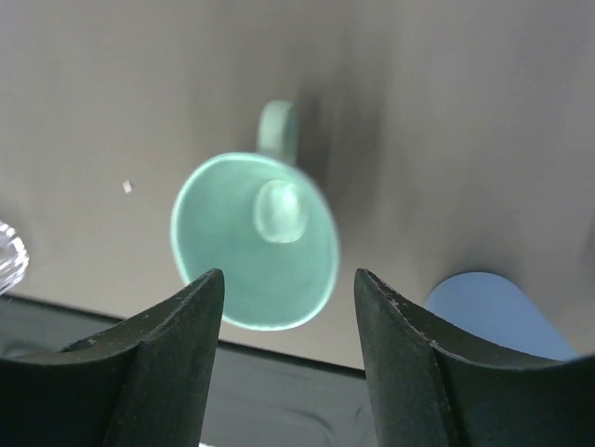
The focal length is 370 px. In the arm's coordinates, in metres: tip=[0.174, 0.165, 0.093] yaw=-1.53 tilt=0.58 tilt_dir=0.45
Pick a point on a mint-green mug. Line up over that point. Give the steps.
Mint-green mug: pixel (251, 218)
Where the gripper would land: (315, 228)
Offset right in the picture ≈ -0.044 m
Offset up in the picture ≈ -0.004 m
Picture right, in the arm's axes = (cos(yaw), sin(yaw)) = (cos(-1.53), sin(-1.53)) = (0.041, -0.999)
Picture up, in the arm's axes = (-sin(yaw), cos(yaw)) = (0.999, 0.041)
Move = offset right · picture right + offset up · picture up = -0.044 · (0.041, -0.999) + (-0.004) · (0.999, 0.041) = (-0.006, 0.044) m
Goal = tip + move = (0.174, 0.165) + (-0.006, 0.044) = (0.168, 0.209) m
Length of the move = √((-0.006)² + 0.044²) = 0.044 m
Already lined up (within 0.02 m)? 0.044 ≥ 0.02, so no
